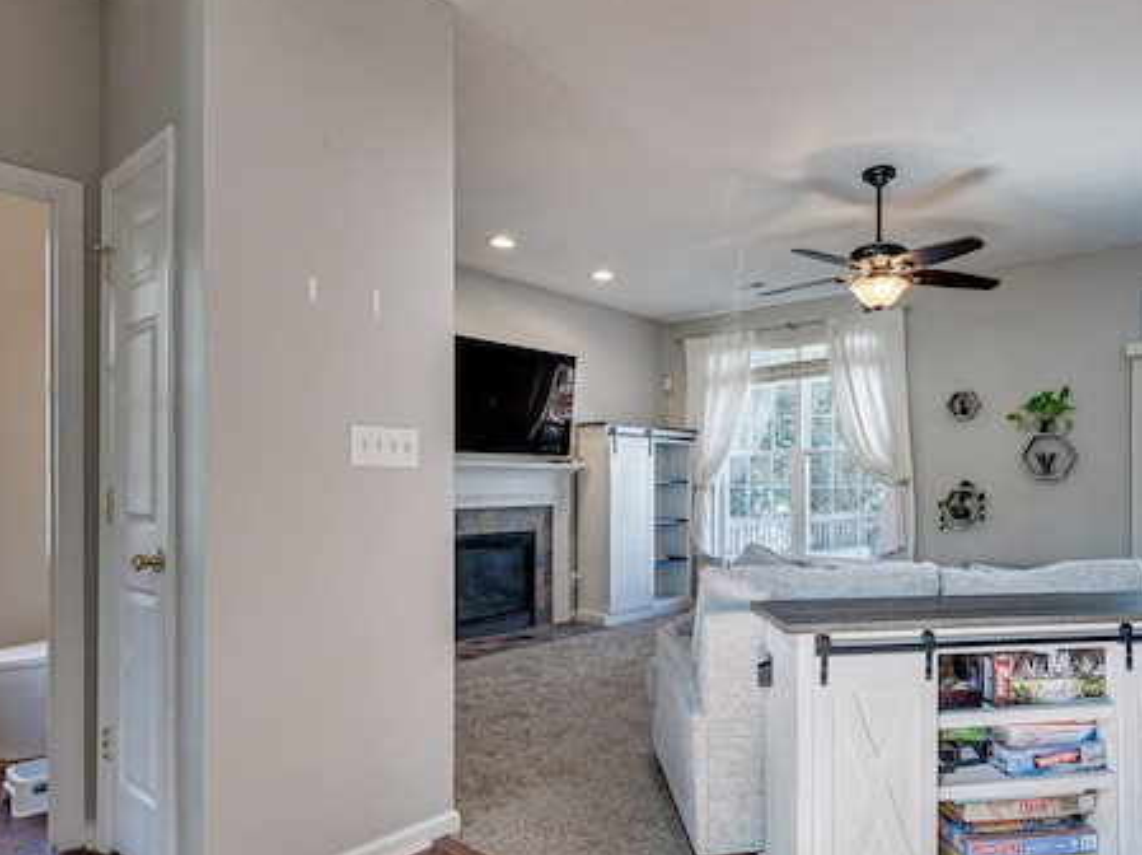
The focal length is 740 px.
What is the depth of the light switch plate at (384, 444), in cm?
229.1
